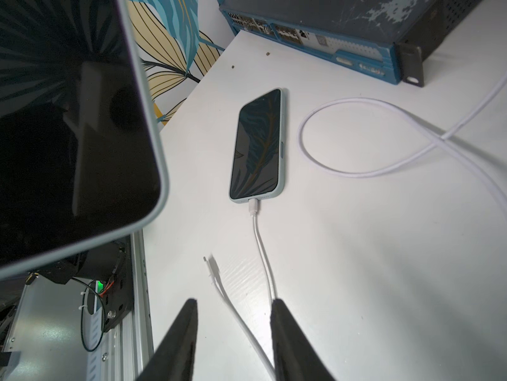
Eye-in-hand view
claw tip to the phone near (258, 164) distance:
7.5 inches
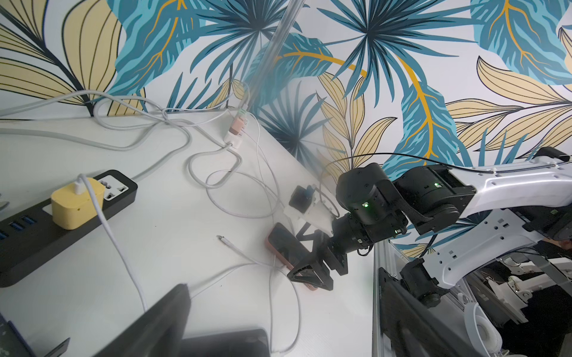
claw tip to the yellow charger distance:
10.3 inches
